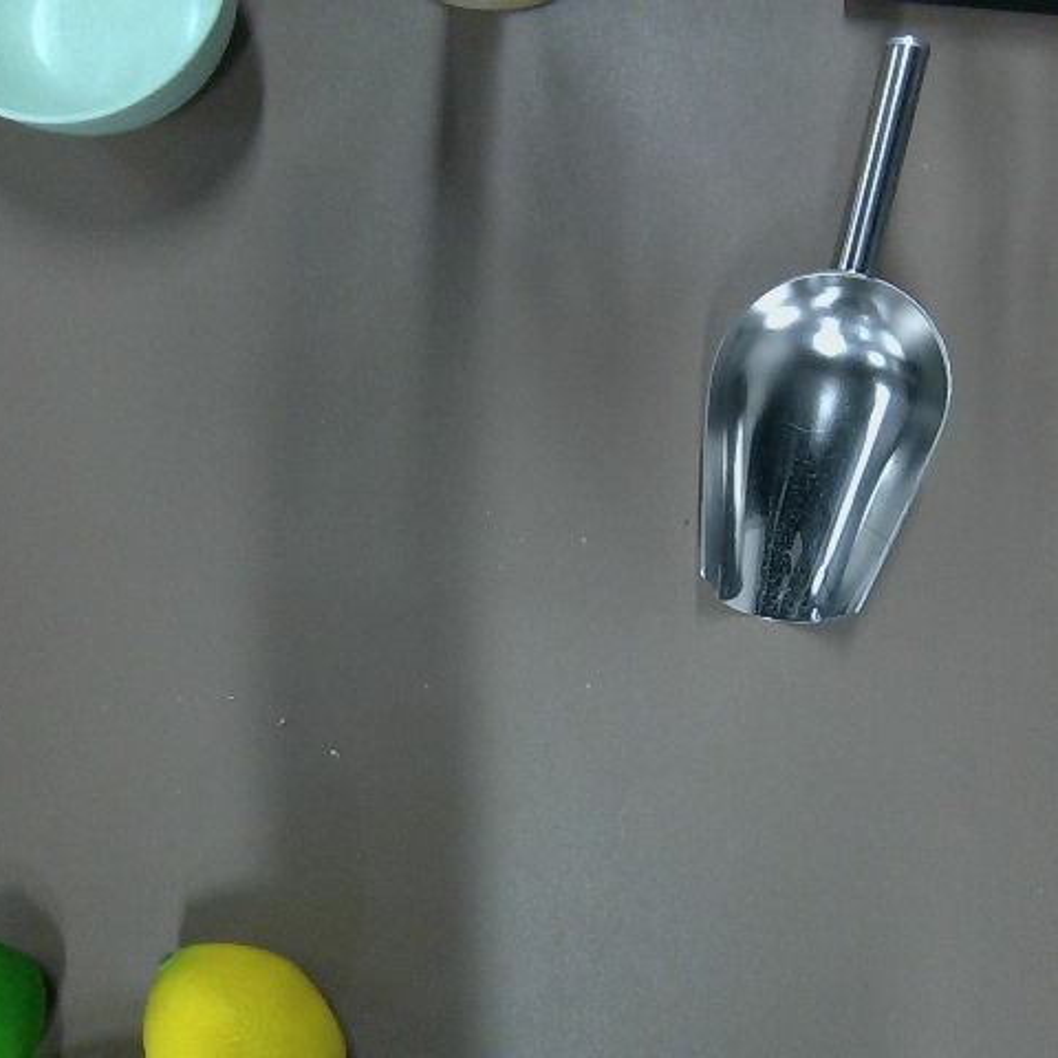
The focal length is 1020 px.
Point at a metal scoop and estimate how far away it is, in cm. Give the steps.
Pixel: (829, 380)
Endpoints: (761, 298), (948, 371)
Apparent span = √((948 − 761)² + (371 − 298)²) = 201 px
Actual span ≈ 8.2 cm
Depth = focal length × actual span / apparent span = 1020 × 8.2 / 201 = 41.6 cm
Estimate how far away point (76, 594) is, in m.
0.445
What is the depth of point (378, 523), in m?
0.449
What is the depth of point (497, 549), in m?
0.450
